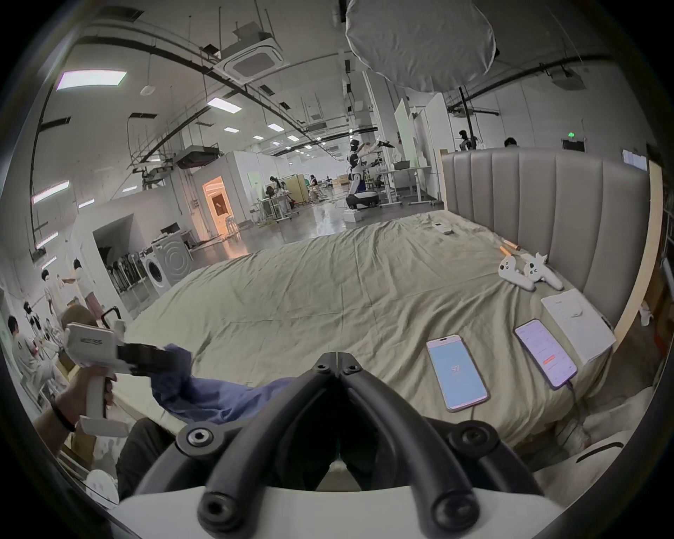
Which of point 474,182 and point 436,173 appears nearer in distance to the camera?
point 474,182

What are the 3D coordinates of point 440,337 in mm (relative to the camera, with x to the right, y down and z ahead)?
(204, 134, 345)

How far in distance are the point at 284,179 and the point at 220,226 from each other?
3039mm

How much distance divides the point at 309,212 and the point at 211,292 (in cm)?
510.2

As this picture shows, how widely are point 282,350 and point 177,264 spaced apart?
2852 mm

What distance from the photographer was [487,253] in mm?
552

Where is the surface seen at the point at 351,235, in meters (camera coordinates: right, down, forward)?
(0.076, -0.180, 1.055)

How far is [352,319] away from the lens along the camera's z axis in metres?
0.471

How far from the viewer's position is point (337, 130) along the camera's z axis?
20.654 ft

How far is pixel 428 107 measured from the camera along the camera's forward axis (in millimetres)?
2226

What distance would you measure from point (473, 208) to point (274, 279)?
0.959m

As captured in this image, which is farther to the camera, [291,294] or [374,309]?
[291,294]

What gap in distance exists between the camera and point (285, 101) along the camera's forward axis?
578.9 cm

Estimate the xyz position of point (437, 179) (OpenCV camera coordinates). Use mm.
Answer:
(1761, -1578, 2992)

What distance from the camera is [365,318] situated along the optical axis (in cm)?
46.0

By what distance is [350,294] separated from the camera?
566mm

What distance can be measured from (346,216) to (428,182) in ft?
6.220

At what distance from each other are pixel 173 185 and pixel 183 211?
3.828 feet

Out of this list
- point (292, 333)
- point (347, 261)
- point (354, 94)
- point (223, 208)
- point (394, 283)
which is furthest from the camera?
point (223, 208)

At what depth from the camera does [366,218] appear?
131.77 inches

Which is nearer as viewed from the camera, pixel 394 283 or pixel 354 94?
pixel 394 283

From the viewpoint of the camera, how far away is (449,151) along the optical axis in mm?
2127

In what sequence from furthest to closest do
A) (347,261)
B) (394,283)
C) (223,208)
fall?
(223,208)
(347,261)
(394,283)
